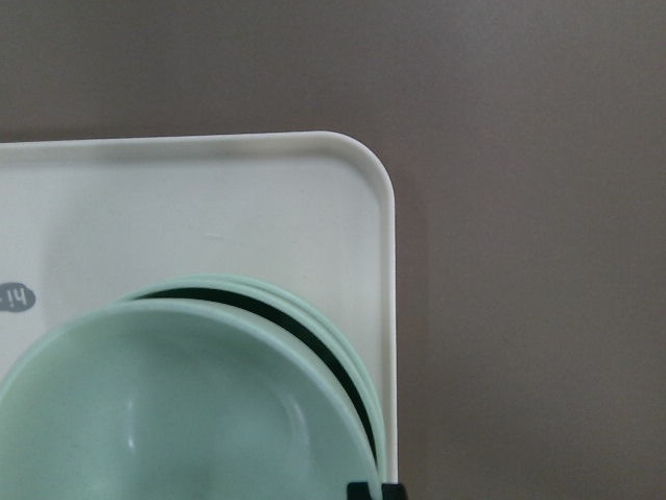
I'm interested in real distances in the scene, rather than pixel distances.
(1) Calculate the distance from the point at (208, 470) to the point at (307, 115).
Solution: Best guess: 165 millimeters.
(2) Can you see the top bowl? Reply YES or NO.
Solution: YES
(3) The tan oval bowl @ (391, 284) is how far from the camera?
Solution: I can't find the tan oval bowl in this picture.
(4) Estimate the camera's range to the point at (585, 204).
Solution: Its depth is about 227 millimeters.
